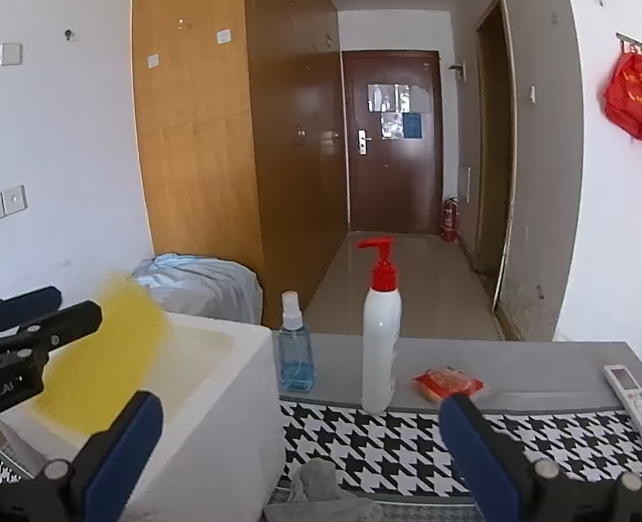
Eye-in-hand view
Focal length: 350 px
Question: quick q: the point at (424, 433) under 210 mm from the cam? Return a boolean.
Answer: False

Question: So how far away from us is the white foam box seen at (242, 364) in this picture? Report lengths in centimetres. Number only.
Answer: 21.7

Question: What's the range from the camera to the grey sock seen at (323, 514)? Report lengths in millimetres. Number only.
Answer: 239

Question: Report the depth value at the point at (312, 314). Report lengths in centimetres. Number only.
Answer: 217.9

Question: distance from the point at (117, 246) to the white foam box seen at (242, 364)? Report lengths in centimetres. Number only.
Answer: 140.1

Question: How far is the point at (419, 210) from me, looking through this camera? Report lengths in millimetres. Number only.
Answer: 3731

